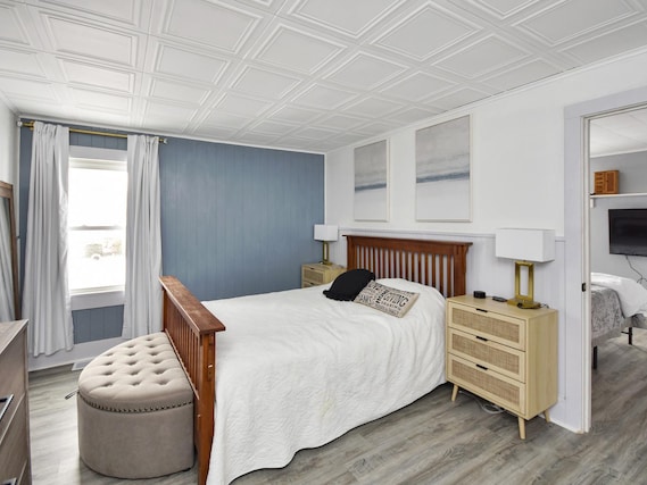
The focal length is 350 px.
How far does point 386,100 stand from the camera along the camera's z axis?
9.58 feet

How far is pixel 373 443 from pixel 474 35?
2.51 metres

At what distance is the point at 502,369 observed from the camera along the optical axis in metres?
2.42

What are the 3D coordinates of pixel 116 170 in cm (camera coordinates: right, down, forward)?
(-226, -78, 387)

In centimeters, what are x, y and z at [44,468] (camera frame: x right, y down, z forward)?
(-159, 130, 203)

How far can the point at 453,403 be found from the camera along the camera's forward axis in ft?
9.00

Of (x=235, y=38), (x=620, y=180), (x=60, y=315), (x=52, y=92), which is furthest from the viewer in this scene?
(x=620, y=180)

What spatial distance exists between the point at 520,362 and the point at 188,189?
146 inches

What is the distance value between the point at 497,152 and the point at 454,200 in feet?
1.80

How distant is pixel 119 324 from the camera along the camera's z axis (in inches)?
151

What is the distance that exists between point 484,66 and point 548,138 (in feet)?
2.42

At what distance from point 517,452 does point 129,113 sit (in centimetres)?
404

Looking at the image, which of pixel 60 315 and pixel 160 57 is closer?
pixel 160 57

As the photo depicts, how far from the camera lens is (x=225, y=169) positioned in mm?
4359

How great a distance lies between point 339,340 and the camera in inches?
94.2

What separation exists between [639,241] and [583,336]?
3.80 metres

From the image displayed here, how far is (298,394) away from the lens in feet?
6.94

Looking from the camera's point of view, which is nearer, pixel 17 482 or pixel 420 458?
pixel 17 482

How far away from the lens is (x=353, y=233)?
458 cm

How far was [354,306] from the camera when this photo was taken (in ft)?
10.3

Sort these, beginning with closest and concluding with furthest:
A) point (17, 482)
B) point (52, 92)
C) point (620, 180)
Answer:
point (17, 482)
point (52, 92)
point (620, 180)

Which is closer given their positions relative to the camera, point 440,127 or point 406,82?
point 406,82

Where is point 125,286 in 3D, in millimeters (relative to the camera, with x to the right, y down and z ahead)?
(-2090, 470, 3745)
